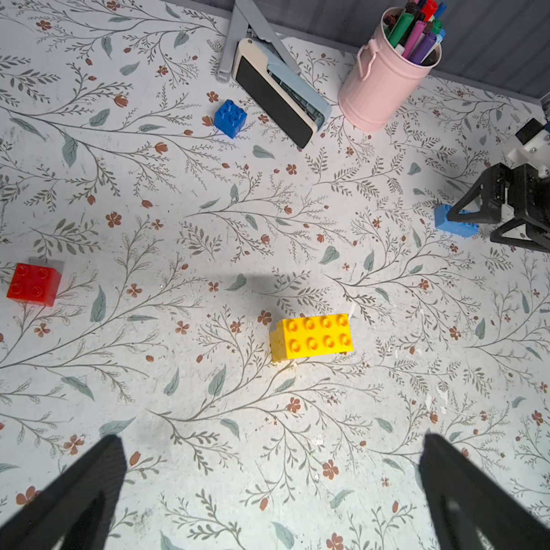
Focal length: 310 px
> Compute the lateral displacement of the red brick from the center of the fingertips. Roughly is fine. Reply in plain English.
Approximately 215mm left.
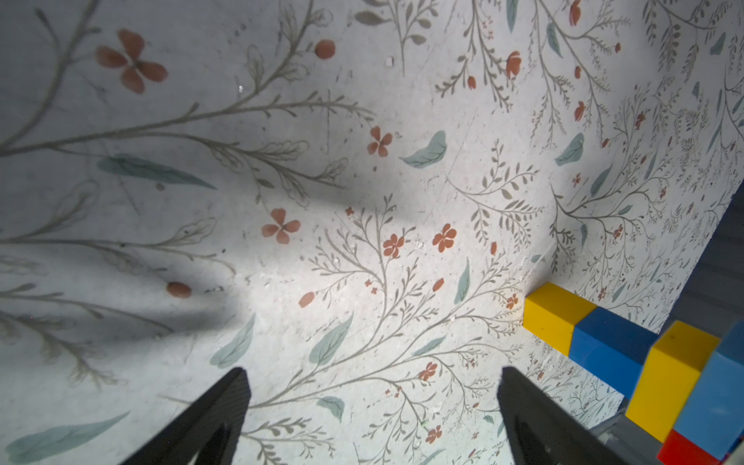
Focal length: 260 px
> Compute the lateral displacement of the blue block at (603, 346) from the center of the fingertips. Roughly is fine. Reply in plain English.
Approximately 158mm right.
